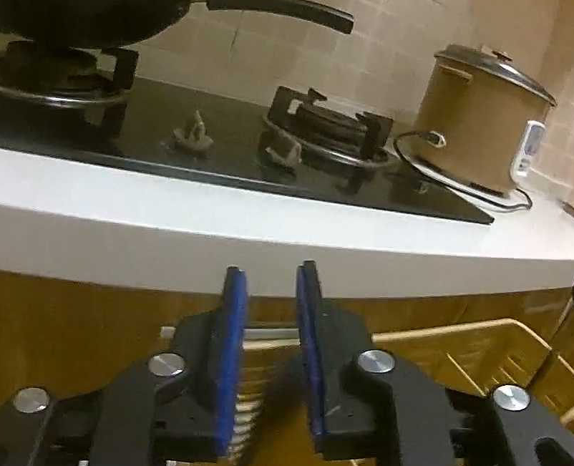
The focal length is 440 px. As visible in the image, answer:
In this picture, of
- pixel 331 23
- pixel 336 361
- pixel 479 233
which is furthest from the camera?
pixel 479 233

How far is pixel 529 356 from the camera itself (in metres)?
0.213

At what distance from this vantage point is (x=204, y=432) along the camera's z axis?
0.229 feet

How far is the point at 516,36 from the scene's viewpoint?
1067mm

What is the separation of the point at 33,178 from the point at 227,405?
0.850ft

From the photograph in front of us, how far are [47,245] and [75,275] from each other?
29mm

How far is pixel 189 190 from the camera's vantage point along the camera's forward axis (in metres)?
0.344

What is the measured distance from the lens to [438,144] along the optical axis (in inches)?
30.45

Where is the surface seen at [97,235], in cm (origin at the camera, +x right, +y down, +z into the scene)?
(-11.9, 0.4, 26.0)

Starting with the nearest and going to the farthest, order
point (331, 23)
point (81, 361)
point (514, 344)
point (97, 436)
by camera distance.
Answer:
point (97, 436), point (514, 344), point (81, 361), point (331, 23)

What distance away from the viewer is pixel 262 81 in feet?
2.837

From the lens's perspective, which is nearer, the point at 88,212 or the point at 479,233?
the point at 88,212

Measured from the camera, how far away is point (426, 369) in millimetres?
206

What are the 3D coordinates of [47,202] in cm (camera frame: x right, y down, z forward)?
(-15.0, -1.5, 24.9)

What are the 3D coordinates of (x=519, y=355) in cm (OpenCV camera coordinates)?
(13.0, 7.3, 21.9)

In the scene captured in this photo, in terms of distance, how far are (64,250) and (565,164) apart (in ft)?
4.373

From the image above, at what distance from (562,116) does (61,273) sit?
1343 millimetres

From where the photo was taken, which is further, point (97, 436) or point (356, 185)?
point (356, 185)

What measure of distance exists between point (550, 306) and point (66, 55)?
793 mm

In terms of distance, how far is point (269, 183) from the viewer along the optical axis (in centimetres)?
40.0

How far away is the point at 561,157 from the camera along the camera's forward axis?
3.680 ft

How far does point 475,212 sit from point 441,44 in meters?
0.629

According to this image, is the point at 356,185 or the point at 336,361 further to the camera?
the point at 356,185
